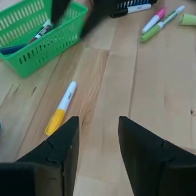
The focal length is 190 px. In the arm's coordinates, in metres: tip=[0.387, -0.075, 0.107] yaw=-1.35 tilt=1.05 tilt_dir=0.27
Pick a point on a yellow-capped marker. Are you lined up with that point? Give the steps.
Yellow-capped marker: at (61, 107)
Where the gripper would land, going straight down: (103, 181)
Offset right in the image ≈ -0.048 m
Offset up in the image ≈ 0.087 m
Image right, in the arm's axes = (cos(yaw), sin(yaw)) = (cos(-1.35), sin(-1.35)) = (0.219, -0.976)
Image up, in the arm's axes = (-sin(yaw), cos(yaw)) = (0.976, 0.219)
Move = offset right × image right + offset up × image up = -0.048 × (0.219, -0.976) + 0.087 × (0.976, 0.219) = (0.074, 0.066) m
Target = tip + move = (0.387, -0.075) + (0.074, 0.066) = (0.461, -0.009) m
Distance to move = √(0.074² + 0.066²) = 0.099 m
Lined up (within 0.02 m)? 0.099 ≥ 0.02, so no
